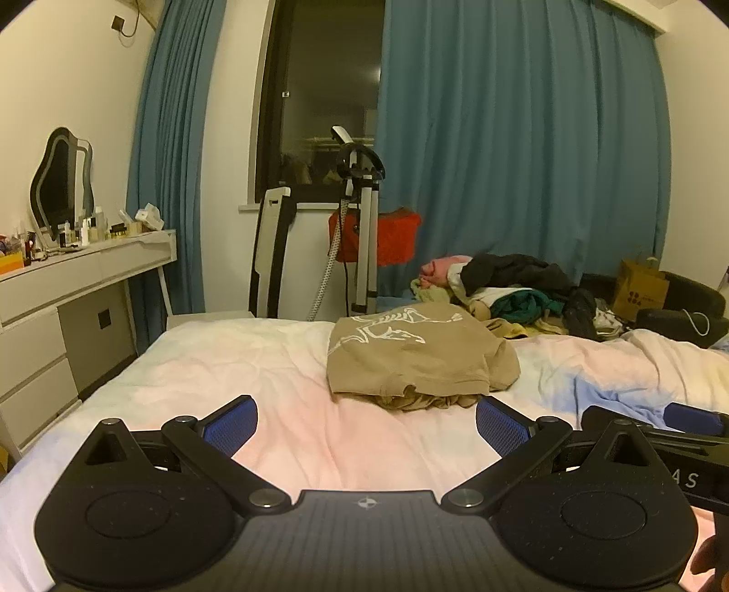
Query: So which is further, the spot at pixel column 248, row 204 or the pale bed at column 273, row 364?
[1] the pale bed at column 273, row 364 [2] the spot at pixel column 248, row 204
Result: [2]
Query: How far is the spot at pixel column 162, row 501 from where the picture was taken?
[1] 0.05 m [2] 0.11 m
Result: [1]
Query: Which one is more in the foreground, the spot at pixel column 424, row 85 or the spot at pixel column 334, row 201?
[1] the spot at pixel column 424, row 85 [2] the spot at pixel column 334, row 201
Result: [1]
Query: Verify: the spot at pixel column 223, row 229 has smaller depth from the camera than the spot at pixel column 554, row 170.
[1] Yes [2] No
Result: [2]
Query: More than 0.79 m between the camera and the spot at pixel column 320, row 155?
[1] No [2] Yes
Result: [2]
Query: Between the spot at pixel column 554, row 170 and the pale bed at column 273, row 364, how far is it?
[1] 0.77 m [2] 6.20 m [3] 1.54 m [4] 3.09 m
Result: [3]
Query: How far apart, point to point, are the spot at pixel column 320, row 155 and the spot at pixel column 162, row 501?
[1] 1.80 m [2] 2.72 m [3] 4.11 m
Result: [1]
